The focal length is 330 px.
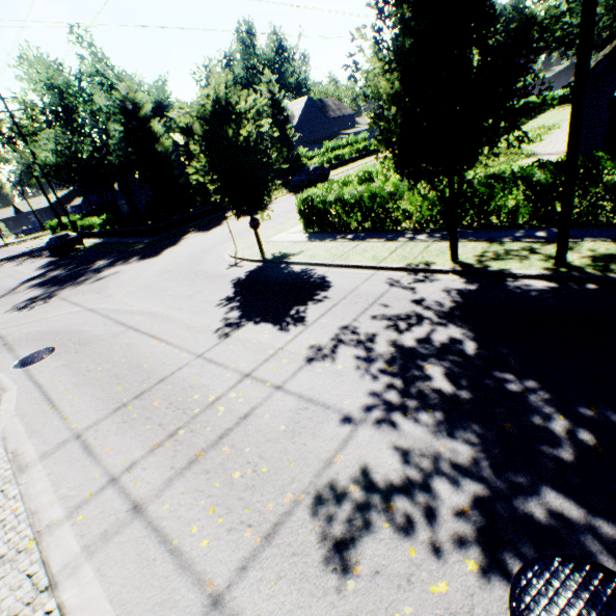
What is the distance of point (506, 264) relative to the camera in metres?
8.11

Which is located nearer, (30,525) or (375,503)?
(375,503)

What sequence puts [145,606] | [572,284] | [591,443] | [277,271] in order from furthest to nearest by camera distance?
[277,271] > [572,284] > [591,443] > [145,606]

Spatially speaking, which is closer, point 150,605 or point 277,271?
point 150,605

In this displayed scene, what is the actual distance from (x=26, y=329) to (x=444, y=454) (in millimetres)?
15317

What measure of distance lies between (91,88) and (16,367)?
3718 inches

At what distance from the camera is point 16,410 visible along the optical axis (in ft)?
25.1

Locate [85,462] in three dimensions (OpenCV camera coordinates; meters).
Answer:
(-3.68, 2.57, 5.54)

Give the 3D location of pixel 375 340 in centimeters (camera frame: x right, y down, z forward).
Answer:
(139, 66, 674)

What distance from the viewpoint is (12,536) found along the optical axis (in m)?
4.59

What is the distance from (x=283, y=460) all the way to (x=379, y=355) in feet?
8.71

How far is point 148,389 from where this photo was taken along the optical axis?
23.4 feet

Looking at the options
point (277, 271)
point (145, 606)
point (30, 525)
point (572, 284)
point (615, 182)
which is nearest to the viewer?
point (145, 606)

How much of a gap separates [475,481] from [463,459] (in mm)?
297

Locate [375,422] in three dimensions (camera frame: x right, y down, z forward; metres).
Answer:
(1.00, 1.69, 4.85)

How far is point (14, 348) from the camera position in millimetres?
11384

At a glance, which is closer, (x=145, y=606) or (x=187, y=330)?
(x=145, y=606)

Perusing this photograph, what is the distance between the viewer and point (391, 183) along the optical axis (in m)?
12.8

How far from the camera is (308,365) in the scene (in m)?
6.53

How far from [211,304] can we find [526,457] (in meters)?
9.07

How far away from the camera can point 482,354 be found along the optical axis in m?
5.59

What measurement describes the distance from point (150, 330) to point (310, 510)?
7.88 metres

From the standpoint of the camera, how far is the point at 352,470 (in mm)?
4242
